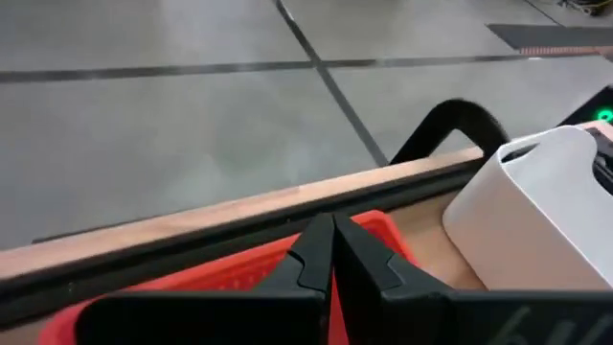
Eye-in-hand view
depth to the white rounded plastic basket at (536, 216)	19 centimetres
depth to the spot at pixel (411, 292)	6 centimetres
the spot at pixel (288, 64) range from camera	185 centimetres
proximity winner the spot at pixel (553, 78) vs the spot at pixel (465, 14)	the spot at pixel (553, 78)
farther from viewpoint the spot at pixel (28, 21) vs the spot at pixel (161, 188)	the spot at pixel (28, 21)
